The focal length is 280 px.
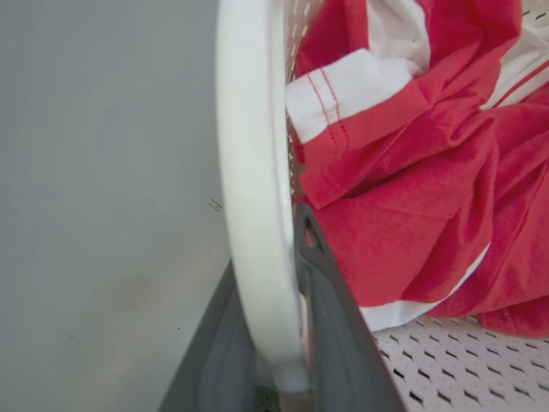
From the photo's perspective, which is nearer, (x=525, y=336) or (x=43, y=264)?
(x=525, y=336)

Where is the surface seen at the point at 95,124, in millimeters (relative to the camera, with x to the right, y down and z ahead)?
(-141, -64, 214)

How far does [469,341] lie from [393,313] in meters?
0.043

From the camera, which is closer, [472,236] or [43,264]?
[472,236]

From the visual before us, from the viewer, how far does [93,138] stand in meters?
0.214

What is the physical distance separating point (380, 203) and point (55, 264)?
239mm

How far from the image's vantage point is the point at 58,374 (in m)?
0.208

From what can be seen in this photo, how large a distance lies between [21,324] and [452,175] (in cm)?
30.4

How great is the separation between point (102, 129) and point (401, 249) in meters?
0.227

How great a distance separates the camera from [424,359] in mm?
139

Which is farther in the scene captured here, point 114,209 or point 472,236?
point 114,209

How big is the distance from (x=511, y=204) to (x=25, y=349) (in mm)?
334

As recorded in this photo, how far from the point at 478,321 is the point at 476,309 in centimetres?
2.6

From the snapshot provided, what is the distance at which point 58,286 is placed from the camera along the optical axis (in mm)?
211

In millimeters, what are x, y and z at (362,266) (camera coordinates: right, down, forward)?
(40, 27, 127)

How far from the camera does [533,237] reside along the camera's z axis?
128mm

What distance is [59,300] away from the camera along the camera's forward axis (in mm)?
211

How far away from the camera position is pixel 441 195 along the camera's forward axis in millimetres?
118

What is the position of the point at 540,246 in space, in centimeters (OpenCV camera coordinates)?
(12.4, 1.9, 12.7)

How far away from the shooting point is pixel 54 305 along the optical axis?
210mm

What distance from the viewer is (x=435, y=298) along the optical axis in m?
0.132
